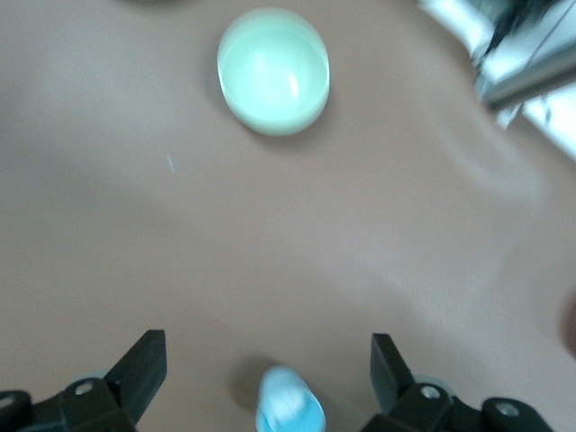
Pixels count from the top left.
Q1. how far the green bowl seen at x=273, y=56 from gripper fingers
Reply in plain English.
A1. The gap between the jaw tips and the green bowl seen at x=273, y=56 is about 40.4 cm.

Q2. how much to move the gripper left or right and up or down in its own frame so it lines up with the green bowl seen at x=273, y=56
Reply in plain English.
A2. To center the green bowl seen at x=273, y=56 on the tool axis, the gripper moves 1.4 cm left and 25.1 cm up.

